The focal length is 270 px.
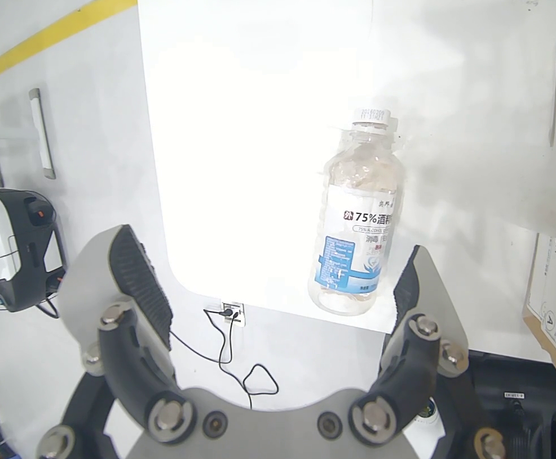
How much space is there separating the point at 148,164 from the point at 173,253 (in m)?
0.952

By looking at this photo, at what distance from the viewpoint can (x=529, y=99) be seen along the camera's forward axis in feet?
0.660

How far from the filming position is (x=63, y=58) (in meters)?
1.243

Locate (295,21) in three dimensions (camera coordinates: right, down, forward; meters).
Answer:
(0.017, -0.201, 0.255)

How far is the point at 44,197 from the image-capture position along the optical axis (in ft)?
4.928

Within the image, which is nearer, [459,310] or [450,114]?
[450,114]

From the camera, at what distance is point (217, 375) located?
4.136ft

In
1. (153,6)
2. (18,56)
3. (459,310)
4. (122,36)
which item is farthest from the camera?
(18,56)

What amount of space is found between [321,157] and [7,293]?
1900mm

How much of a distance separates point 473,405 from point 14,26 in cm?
230.0

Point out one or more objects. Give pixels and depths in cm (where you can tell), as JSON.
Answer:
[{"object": "white-and-black headset", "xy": [8, 249], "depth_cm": 130.6}, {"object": "black cable", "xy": [223, 352]}, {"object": "floor socket", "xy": [228, 311], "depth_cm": 114.8}]

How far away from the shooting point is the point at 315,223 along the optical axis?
0.298m

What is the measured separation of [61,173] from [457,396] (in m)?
1.874

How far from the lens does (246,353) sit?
116.5cm

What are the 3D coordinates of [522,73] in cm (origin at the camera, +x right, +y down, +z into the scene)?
(19.3, -12.3, 19.9)

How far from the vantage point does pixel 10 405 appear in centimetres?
274.5

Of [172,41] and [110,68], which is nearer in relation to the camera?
[172,41]

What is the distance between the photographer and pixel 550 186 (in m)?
0.209
